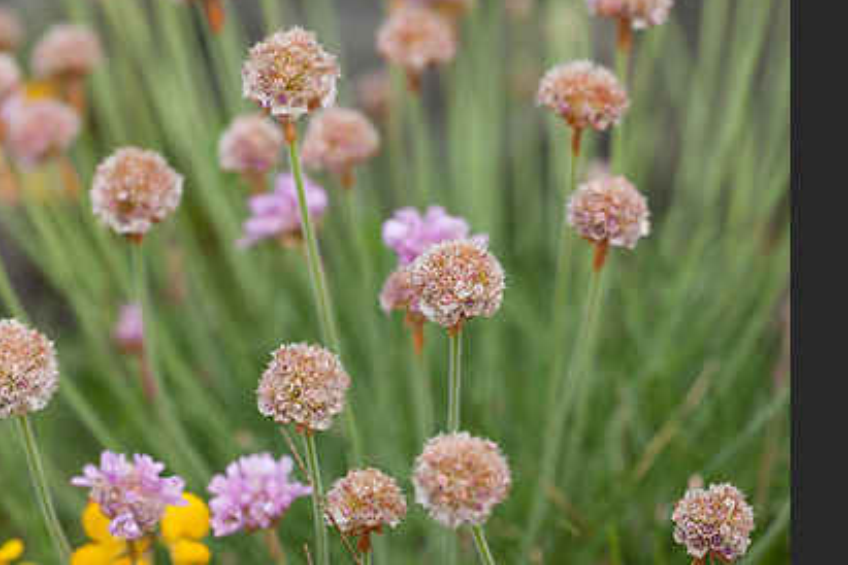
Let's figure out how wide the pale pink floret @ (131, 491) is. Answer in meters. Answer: My estimate is 0.021 meters.
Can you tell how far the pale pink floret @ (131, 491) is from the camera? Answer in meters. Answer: 0.305 meters, roughly.
